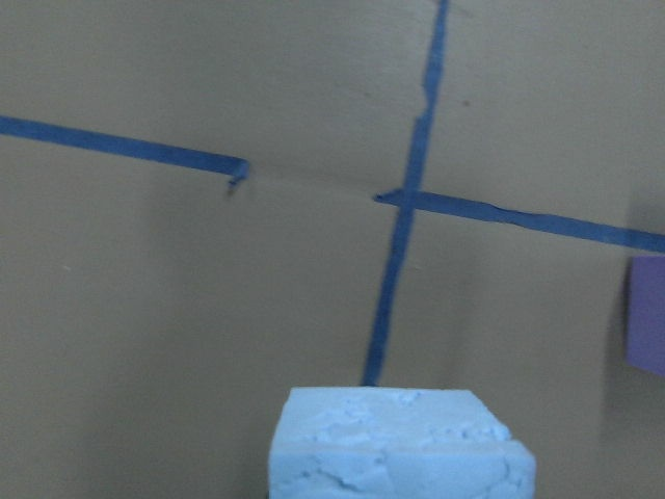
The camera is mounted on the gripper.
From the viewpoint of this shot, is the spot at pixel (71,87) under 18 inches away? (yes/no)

Yes.

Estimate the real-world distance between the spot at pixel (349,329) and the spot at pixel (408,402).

About 4.9 inches.

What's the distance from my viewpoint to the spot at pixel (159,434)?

About 10.2 inches.

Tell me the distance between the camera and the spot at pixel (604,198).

Close to 10.6 inches.

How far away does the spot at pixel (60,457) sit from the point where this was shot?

Depth: 10.1 inches.

